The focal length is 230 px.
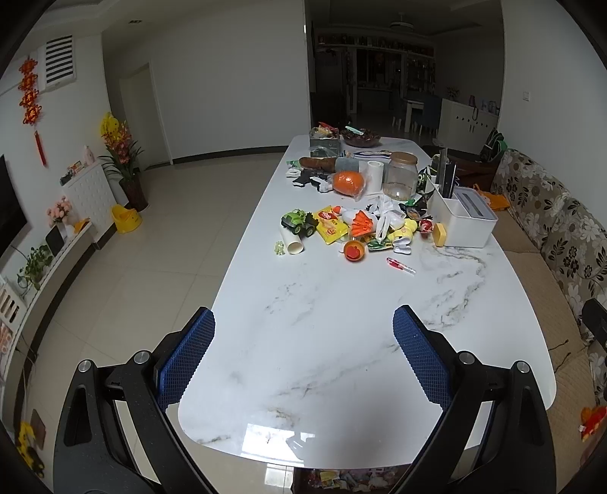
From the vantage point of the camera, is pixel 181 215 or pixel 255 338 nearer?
pixel 255 338

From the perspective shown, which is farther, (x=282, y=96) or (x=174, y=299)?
(x=282, y=96)

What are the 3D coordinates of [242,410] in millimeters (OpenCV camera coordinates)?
(-102, 264, 300)

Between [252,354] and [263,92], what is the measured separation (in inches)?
129.82

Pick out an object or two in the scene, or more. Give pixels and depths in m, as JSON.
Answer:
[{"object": "orange round lid", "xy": [355, 251], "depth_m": 0.532}, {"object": "red pen-like stick", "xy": [400, 265], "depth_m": 0.523}, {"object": "paper roll", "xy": [374, 173], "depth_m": 0.745}, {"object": "green toy truck", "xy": [299, 223], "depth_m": 0.562}, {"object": "orange ball", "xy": [348, 182], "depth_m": 0.728}, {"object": "white box", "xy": [465, 222], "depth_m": 0.502}]

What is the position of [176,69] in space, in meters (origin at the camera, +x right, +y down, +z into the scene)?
(-1.932, -2.647, 2.311)

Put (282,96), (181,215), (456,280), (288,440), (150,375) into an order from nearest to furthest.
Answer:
1. (150,375)
2. (288,440)
3. (456,280)
4. (181,215)
5. (282,96)

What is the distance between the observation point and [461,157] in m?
1.600

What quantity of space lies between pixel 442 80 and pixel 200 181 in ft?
19.784

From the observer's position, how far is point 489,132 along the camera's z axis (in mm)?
2528

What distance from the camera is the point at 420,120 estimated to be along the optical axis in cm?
402.3

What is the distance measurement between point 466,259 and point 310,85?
320.1 centimetres

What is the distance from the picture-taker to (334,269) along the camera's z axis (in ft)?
1.735

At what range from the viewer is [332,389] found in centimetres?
32.8

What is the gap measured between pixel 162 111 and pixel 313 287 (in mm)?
3951

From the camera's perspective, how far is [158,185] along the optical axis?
2.821 metres

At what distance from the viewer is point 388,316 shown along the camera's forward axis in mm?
425

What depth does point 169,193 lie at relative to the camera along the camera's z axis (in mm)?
2555
